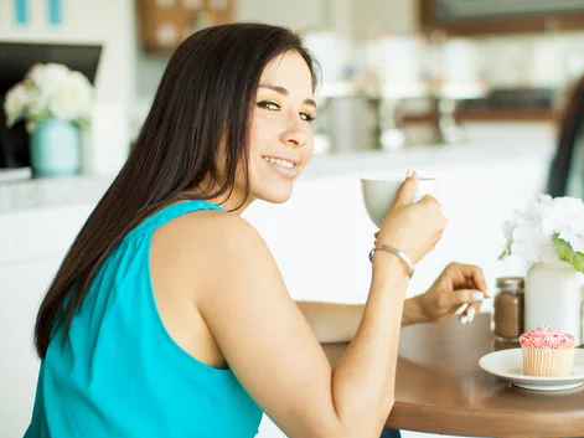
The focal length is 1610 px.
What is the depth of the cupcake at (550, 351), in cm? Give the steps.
Opposite edges: (520, 345), (575, 345)
Real span ≈ 6.8 cm
Span in pixels = 575 - 520 = 55 px
Distance = focal length × real span / span in pixels = 1610 × 6.8 / 55 = 199.1 cm
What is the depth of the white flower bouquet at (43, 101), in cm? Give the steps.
Opposite edges: (4, 99), (93, 99)
Real span ≈ 18.1 cm
Span in pixels = 93 - 4 = 89 px
Distance = focal length × real span / span in pixels = 1610 × 18.1 / 89 = 327.4 cm
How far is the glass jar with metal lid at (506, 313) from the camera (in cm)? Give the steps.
Opposite edges: (509, 276), (507, 341)
Real span ≈ 9.2 cm
Span in pixels = √((509 - 507)² + (341 - 276)²) = 65 px
Distance = focal length × real span / span in pixels = 1610 × 9.2 / 65 = 227.9 cm
